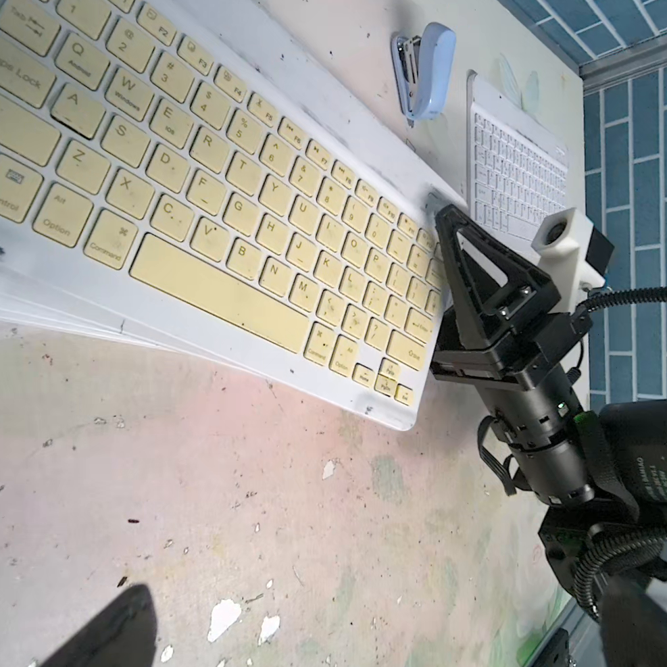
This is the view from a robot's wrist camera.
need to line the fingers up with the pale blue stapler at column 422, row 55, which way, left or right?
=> The pale blue stapler at column 422, row 55? right.
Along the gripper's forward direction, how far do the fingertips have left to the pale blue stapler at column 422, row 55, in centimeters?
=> 32.1 cm more.
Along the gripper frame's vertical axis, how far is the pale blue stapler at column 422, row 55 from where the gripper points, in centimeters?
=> You'd move 10.5 cm up.
